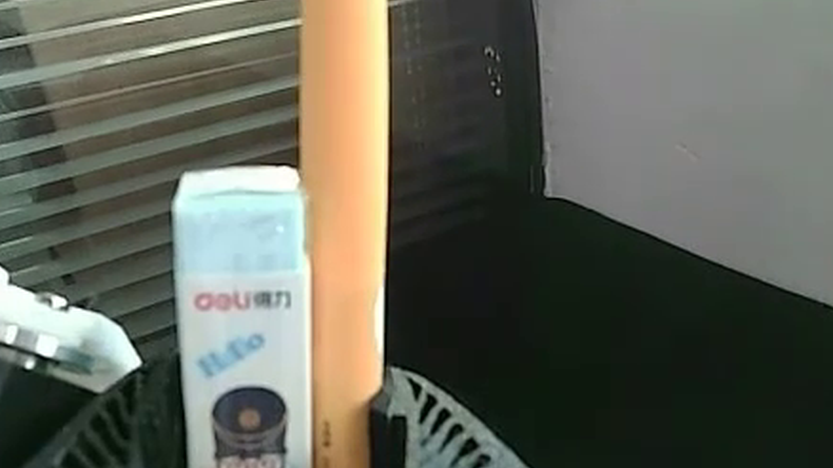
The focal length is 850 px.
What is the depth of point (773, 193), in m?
0.61
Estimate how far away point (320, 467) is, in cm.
12.5
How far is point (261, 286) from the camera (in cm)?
11.7
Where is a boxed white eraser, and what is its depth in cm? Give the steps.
Pixel: (236, 217)
Endpoints: (183, 396), (308, 392)
Span in pixels = √((308 - 183)² + (396 - 392)²) = 125 px
Real span ≈ 1.7 cm
Distance = focal length · real span / span in pixels = 850 · 1.7 / 125 = 11.6 cm
